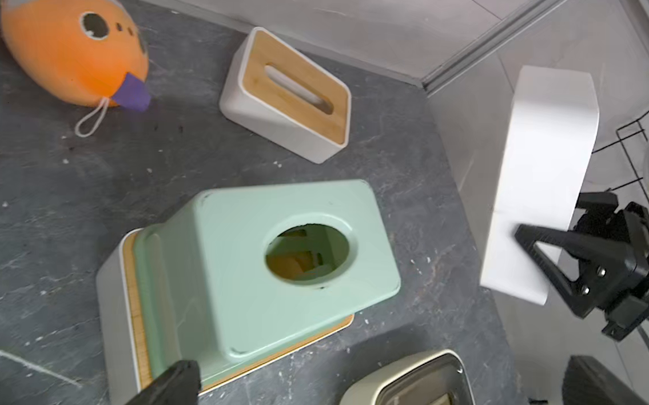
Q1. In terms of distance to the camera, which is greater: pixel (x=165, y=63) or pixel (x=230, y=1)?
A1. pixel (x=230, y=1)

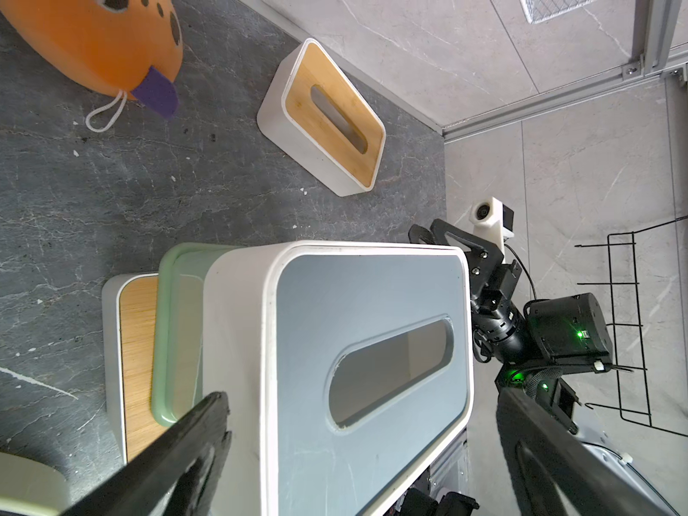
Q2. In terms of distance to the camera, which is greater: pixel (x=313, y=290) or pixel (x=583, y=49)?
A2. pixel (x=583, y=49)

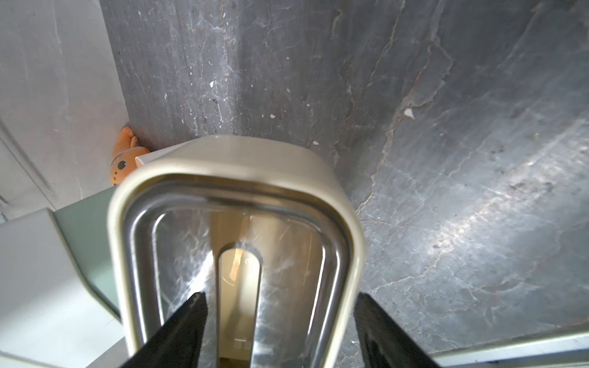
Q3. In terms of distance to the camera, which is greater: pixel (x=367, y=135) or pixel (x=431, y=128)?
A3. pixel (x=367, y=135)

